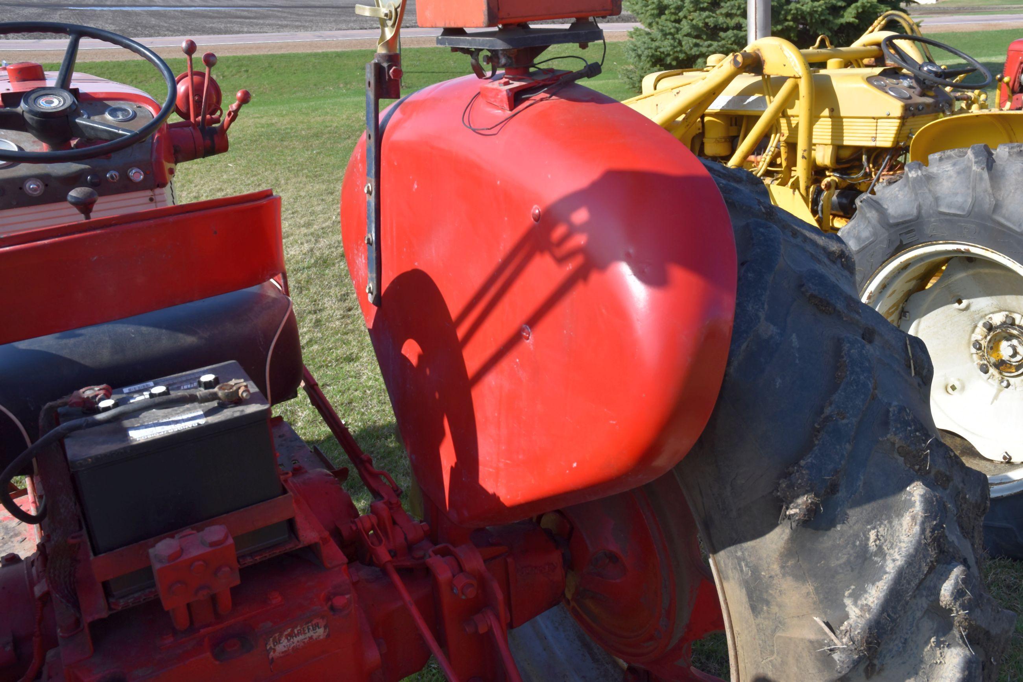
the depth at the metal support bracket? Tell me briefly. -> Depth: 1.95 metres.
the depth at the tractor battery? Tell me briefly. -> Depth: 1.75 metres.
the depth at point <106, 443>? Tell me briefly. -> Depth: 1.71 metres.
